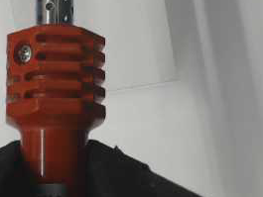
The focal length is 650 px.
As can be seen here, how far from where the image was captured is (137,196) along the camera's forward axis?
10.4 centimetres

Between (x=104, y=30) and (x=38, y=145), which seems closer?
(x=38, y=145)

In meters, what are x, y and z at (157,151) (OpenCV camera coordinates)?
(0.010, 0.021, 0.258)

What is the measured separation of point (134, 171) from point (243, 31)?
0.16 m

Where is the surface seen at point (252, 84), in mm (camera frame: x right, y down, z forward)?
(48, -5, 264)

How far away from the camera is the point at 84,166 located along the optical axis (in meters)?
0.15

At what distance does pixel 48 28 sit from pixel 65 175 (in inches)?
1.34

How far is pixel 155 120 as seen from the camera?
0.26m

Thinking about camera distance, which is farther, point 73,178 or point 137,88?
point 137,88

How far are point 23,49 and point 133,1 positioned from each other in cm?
9.4

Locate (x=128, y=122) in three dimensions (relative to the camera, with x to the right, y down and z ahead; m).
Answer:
(-0.001, 0.009, 0.258)

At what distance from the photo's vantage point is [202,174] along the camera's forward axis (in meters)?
0.26

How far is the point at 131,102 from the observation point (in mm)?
258

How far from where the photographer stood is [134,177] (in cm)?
11.7

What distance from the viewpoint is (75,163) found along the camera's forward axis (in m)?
0.15

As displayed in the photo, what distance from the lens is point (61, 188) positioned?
144 millimetres

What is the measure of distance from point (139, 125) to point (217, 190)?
0.04 m

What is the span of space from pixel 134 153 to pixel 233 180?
0.04 metres

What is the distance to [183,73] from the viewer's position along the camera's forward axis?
26.1 cm
